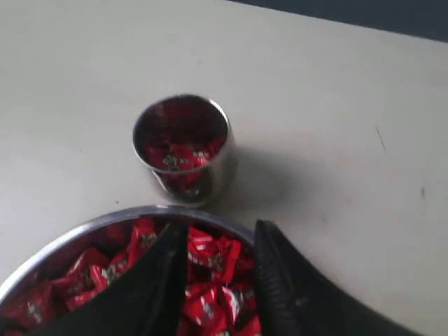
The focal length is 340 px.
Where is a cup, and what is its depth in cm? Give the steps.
Position in the image: (211, 180)
Opposite edges: (156, 102), (220, 185)
Size in pixels = sqrt((220 - 156)^2 + (185 - 102)^2) = 105 px
True size ≈ 7.6 cm
Distance from the camera = focal length * true size / size in pixels = 340 * 7.6 / 105 = 24.6 cm
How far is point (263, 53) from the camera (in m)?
0.361
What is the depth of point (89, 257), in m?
0.250
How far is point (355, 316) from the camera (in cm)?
6.5
